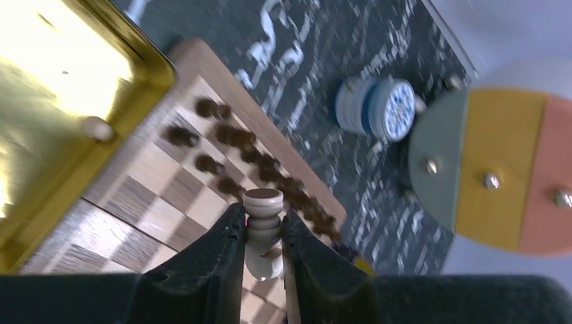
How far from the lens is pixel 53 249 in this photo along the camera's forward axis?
0.219 m

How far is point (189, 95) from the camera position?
0.860 ft

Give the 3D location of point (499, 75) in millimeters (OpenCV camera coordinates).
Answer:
(266, -107, 445)

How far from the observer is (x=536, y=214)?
43.3cm

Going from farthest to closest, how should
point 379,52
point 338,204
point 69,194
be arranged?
point 379,52
point 338,204
point 69,194

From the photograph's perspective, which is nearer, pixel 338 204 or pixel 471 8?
pixel 338 204

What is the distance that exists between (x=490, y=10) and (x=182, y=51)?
45.8 cm

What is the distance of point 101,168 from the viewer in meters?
0.215

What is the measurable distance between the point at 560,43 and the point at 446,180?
260 millimetres

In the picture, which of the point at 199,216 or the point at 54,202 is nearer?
the point at 54,202

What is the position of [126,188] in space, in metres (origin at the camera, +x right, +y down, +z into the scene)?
(-0.115, 0.019, 0.244)

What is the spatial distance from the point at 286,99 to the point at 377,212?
27.5cm

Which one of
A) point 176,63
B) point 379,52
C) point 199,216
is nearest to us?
point 176,63

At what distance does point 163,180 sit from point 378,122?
0.234 metres

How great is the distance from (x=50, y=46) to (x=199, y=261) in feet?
0.677

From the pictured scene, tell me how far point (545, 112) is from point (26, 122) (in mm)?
481

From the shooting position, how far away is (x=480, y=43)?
57.7 centimetres

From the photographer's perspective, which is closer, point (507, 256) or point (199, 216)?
point (199, 216)

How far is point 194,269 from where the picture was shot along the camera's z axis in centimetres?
7.7

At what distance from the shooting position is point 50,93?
21.7 centimetres

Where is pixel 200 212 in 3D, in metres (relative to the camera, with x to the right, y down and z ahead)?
(-0.073, 0.044, 0.292)

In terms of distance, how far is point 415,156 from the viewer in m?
0.523

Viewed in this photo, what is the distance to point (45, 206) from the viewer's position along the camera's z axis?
225mm
